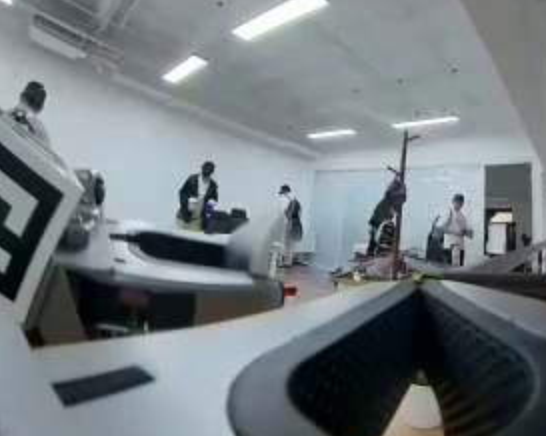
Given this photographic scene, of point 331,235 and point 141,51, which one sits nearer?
point 141,51

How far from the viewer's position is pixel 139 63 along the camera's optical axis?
5701 millimetres

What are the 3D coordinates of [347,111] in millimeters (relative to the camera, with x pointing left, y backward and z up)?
(-1572, -6602, 2420)

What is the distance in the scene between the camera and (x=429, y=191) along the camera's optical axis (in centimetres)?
549.6

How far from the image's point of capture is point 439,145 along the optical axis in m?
5.39

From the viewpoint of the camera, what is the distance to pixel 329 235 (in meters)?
7.22

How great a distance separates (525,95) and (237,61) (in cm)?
501.4

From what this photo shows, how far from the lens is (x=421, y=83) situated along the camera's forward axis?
447.5 cm

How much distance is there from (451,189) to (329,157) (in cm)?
318.6

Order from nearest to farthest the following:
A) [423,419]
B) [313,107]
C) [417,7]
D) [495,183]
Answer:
[423,419] → [417,7] → [495,183] → [313,107]

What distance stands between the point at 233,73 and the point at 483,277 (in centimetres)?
628.9

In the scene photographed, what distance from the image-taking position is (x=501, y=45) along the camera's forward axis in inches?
45.07

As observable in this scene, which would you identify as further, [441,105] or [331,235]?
[331,235]

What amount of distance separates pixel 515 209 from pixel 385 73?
3464 millimetres

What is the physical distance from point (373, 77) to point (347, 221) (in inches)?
130.93

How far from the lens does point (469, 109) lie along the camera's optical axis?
4.88 meters

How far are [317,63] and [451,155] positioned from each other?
3.20m

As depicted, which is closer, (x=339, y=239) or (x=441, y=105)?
(x=441, y=105)

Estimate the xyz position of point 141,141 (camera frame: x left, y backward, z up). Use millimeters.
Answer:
(2597, -6143, 1339)

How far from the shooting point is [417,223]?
5.66 m

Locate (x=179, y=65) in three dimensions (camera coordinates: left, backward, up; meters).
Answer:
(1.432, -4.161, 1.990)

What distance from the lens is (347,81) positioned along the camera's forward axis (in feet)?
16.95

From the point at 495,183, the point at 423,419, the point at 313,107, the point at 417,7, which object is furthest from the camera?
the point at 313,107
